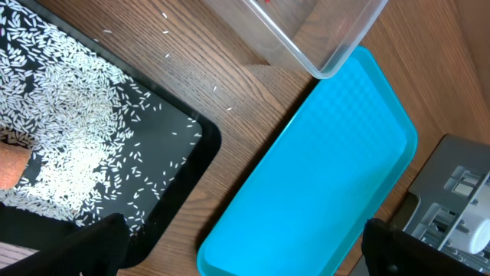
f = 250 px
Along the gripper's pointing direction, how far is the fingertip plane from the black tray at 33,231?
About 0.101 meters along the axis.
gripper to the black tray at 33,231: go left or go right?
Looks like left.
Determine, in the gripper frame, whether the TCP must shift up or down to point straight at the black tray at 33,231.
It's down.
